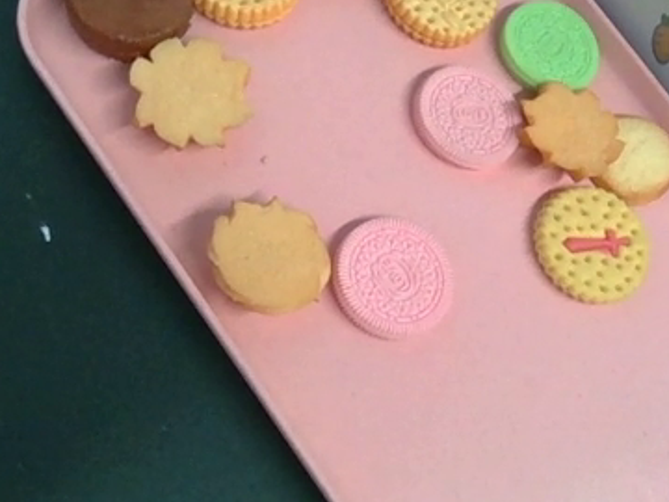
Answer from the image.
**Need depth of the point at column 216, row 398 from the camera.
A: 0.263 m
B: 0.026 m
C: 0.056 m
D: 0.121 m**
A

**i need the depth for the point at column 359, row 168
A: 0.179 m
B: 0.306 m
C: 0.894 m
D: 0.523 m**
B

**The point at column 365, row 382 or the point at column 593, row 121, which one's closer?
A: the point at column 365, row 382
B: the point at column 593, row 121**
A

**Give me the range from the camera to the point at column 461, row 205.
A: 1.261 m
B: 0.793 m
C: 0.498 m
D: 0.313 m**
D

**Depth reading at the point at column 435, row 317?
A: 0.083 m
B: 0.154 m
C: 0.288 m
D: 0.537 m**
C

**i need the depth for the point at column 361, row 110
A: 0.485 m
B: 0.315 m**
B

**Give the 3D distance separating the point at column 216, row 398 and the point at column 365, row 382.
A: 0.027 m
B: 0.014 m
C: 0.051 m
D: 0.008 m**
C

